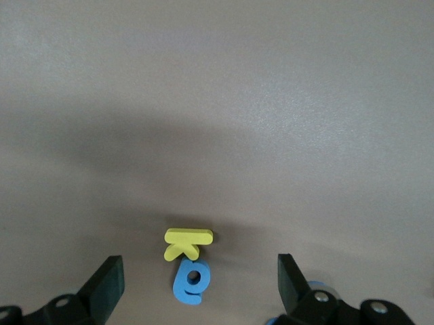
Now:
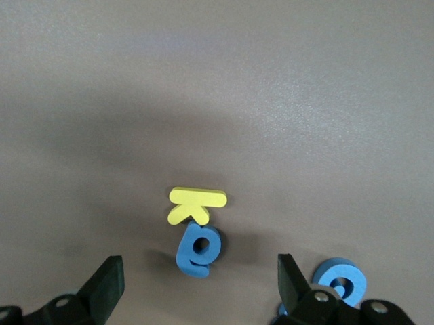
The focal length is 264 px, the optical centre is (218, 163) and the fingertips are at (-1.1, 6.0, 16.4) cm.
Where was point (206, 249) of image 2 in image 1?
[198, 280]
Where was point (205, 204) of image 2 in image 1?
[195, 242]
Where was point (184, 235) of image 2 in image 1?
[179, 269]
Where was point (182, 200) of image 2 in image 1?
[175, 240]
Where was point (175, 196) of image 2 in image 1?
[169, 237]
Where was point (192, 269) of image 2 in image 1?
[187, 298]
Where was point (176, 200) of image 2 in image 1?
[170, 240]
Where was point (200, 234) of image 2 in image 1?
[192, 268]
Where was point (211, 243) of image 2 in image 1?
[202, 275]
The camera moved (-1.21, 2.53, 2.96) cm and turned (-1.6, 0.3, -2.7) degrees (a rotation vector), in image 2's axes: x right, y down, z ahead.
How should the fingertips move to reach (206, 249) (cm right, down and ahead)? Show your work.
In image 1: (198, 280)
Lens distortion: small
With the camera's turn undone = (198, 280) rotated by (1.6, -0.3, 2.7) degrees = (192, 270)
Parallax in y = 270 − 249 = 21 px
Pixels from centre = 270 − 163 = 107 px
Depth = (focal length × move down − pixels from centre × move ahead) / parallax = (264 × 2.53 − 107 × 2.96) / 21 = (667.92 − 316.72) / 21 = 351.2 / 21 = 16.7 cm
Right of the camera = (x − centre x) × depth / focal length = (206 − 218) × 16.7 / 264 = -0.8 cm
Down from the camera = (y − centre y) × depth / focal length = (249 − 163) × 16.7 / 264 = 5.4 cm
From the fingertips = (right, down, depth) − fingertips = (-0.8, 5.4, 16.7) − (-1.1, 6.0, 16.4) = (0.3, -0.6, 0.3) cm
If I closed now, would that point be between the fingertips? yes
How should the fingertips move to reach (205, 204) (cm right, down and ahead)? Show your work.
In image 1: (195, 242)
Lens distortion: small
With the camera's turn undone = (195, 242) rotated by (1.6, -0.3, 2.7) degrees = (190, 233)
Parallax in y = 233 − 204 = 29 px
Pixels from centre = 233 − 163 = 70 px
Depth = (focal length × move down − pixels from centre × move ahead) / parallax = (264 × 2.53 − 70 × 2.96) / 29 = (667.92 − 207.2) / 29 = 460.72 / 29 = 15.9 cm
Right of the camera = (x − centre x) × depth / focal length = (205 − 218) × 15.9 / 264 = -0.8 cm
Down from the camera = (y − centre y) × depth / focal length = (204 − 163) × 15.9 / 264 = 2.5 cm
From the fingertips = (right, down, depth) − fingertips = (-0.8, 2.5, 15.9) − (-1.1, 6.0, 16.4) = (0.3, -3.5, -0.5) cm
If I closed now, would that point be between the fingertips? no
